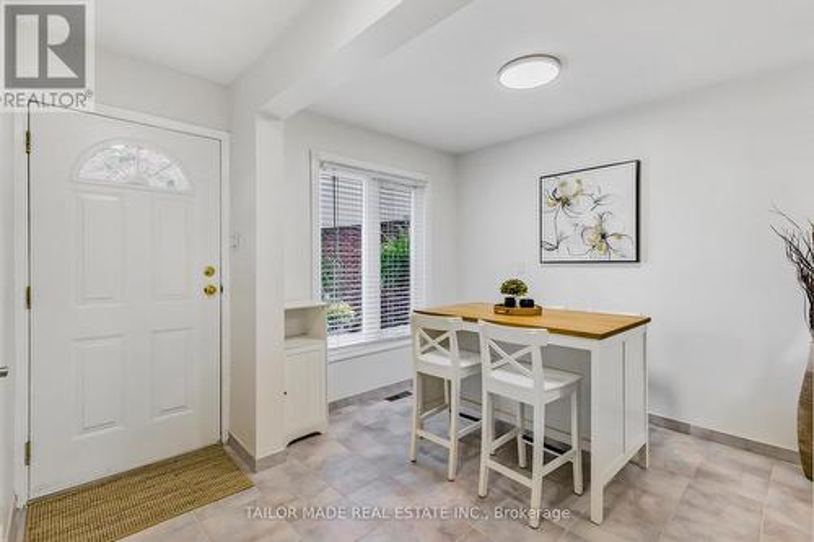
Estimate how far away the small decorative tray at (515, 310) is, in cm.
240.1
